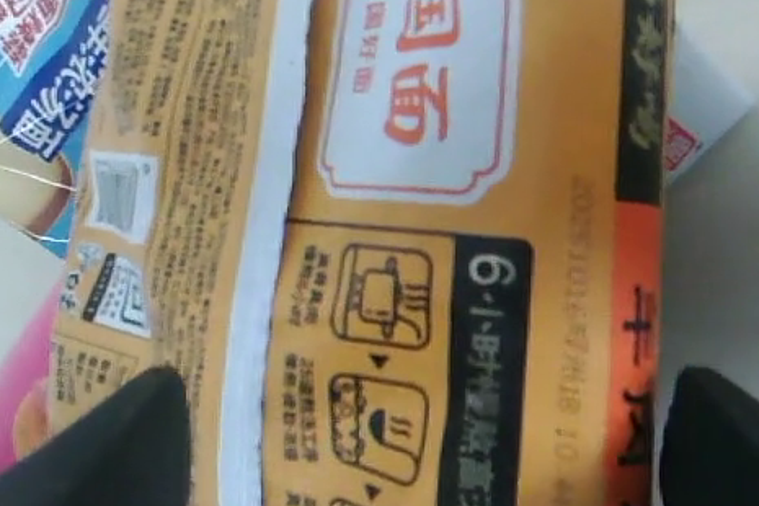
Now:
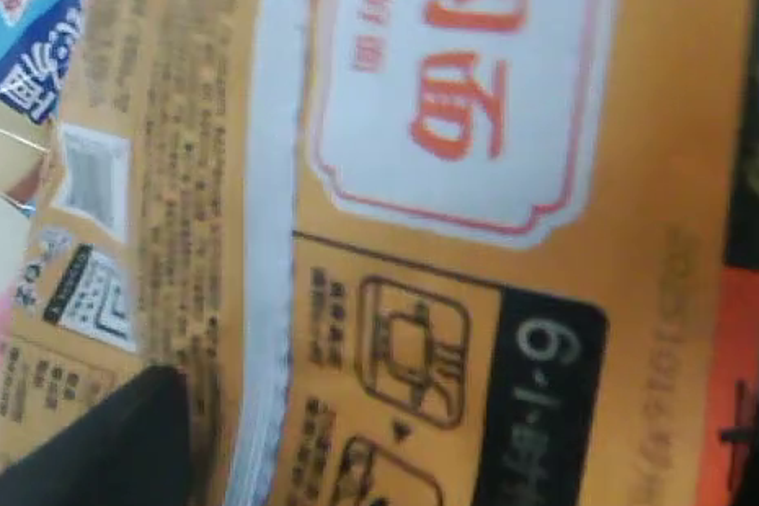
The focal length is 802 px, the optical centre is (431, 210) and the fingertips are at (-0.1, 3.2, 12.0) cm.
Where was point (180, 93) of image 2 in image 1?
[213, 121]
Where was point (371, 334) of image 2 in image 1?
[346, 290]
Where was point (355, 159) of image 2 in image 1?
[348, 157]
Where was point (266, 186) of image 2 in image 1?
[269, 184]
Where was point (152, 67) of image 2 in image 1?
[186, 101]
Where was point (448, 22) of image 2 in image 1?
[410, 45]
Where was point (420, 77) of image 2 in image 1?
[392, 88]
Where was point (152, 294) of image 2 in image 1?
[164, 283]
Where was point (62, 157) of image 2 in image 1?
[92, 181]
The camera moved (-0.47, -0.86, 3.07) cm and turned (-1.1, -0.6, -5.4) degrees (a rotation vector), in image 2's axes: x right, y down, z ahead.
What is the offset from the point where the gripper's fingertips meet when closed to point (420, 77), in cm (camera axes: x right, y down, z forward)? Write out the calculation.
Same point in image 1: (392, 88)
Lens distortion: small
Corrected for the turn = (392, 88) rotated by (1.1, 0.6, 5.4) degrees = (413, 70)
Parallax in x = 413 − 420 = -7 px, too small to triangulate
Depth by eye ≈ 10.3 cm
Right of the camera = (x − centre x) × depth / focal length = (420 − 431) × 10.3 / 802 = -0.1 cm
Down from the camera = (y − centre y) × depth / focal length = (77 − 210) × 10.3 / 802 = -1.7 cm
From the fingertips = (right, down, depth) − fingertips = (-0.1, -1.7, 10.3) − (-0.1, 3.2, 12.0) = (0.0, -4.9, -1.7) cm
Is that point where the fingertips would close? no
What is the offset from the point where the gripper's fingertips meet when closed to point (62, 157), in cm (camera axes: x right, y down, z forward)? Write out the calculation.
Same point in image 1: (92, 181)
Lens distortion: small
Corrected for the turn = (92, 181) rotated by (1.1, 0.6, 5.4) degrees = (106, 134)
Parallax in x = 106 − 62 = 44 px
Pixels from centre = 106 − 431 = -325 px
Depth = (focal length × move right − pixels from centre × move ahead) / parallax = (802 × (-0.47) − (-325) × 3.07) / 44 = (-376.94 − (-997.75)) / 44 = 620.81 / 44 = 14.1 cm
Right of the camera = (x − centre x) × depth / focal length = (62 − 431) × 14.1 / 802 = -6.5 cm
Down from the camera = (y − centre y) × depth / focal length = (157 − 210) × 14.1 / 802 = -0.9 cm
From the fingertips = (right, down, depth) − fingertips = (-6.5, -0.9, 14.1) − (-0.1, 3.2, 12.0) = (-6.4, -4.1, 2.1) cm
Is that point where the fingertips would close? no
